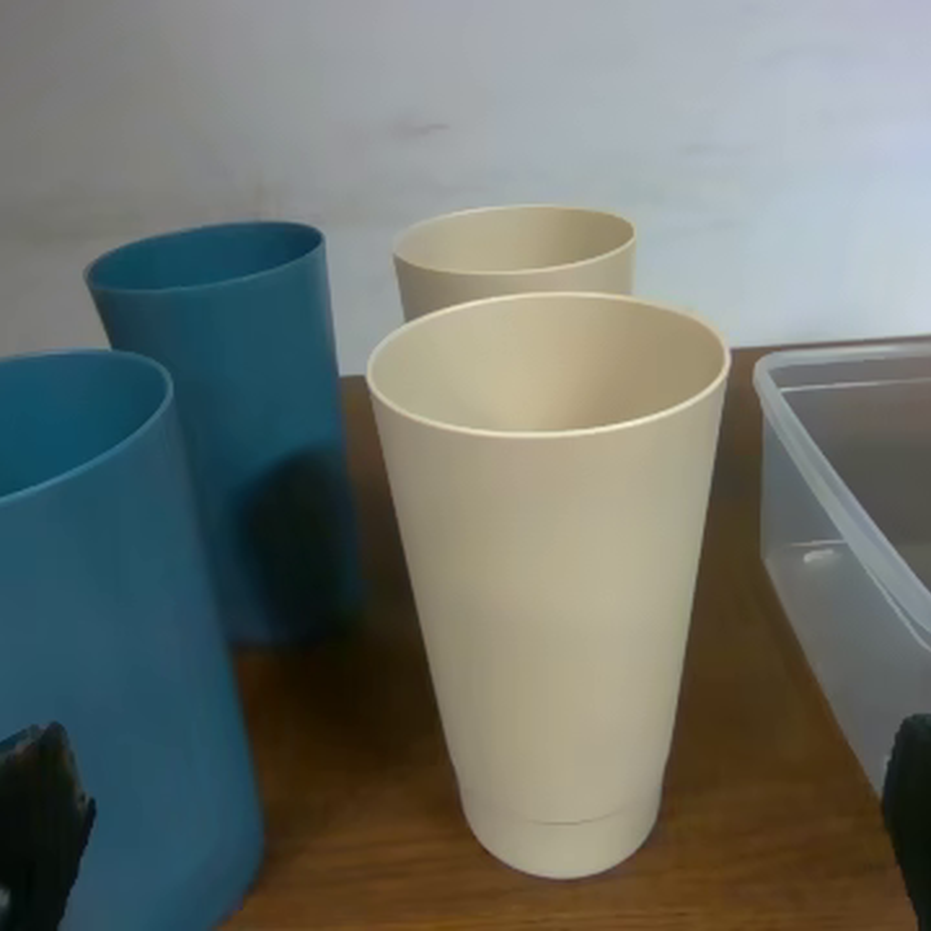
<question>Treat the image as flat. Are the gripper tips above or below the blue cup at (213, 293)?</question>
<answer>Below</answer>
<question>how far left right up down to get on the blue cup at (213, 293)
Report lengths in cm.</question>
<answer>9.4 cm to the left / 0.1 cm up</answer>
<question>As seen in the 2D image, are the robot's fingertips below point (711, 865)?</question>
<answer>No</answer>
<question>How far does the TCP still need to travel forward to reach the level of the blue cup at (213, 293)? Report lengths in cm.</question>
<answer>About 20.8 cm</answer>
